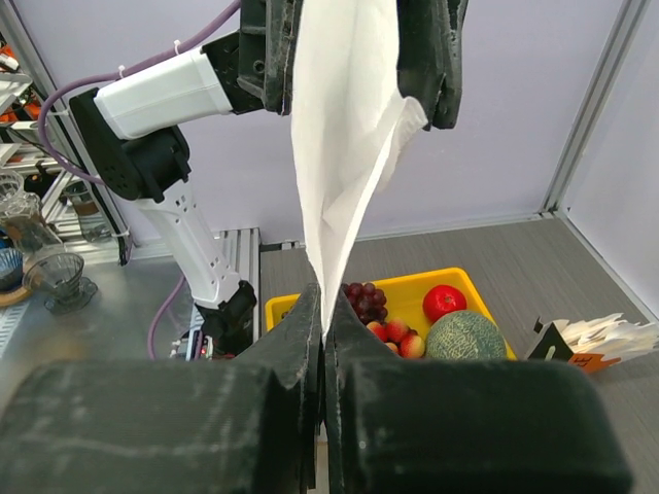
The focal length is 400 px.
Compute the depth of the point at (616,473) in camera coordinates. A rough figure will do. 3 centimeters or so.
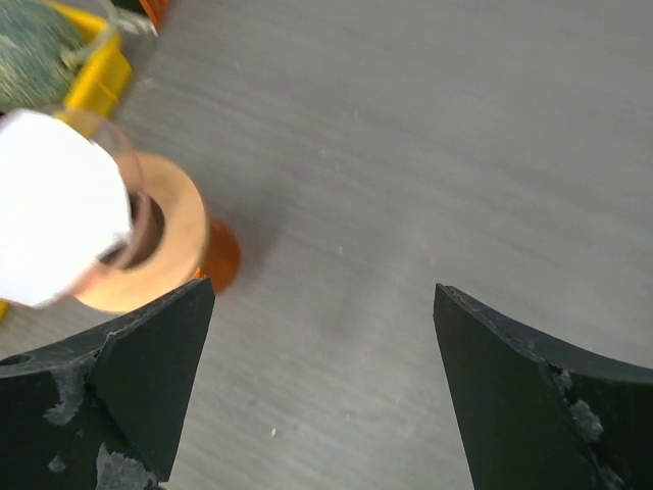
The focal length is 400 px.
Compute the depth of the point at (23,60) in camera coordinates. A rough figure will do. 37 centimeters or so.
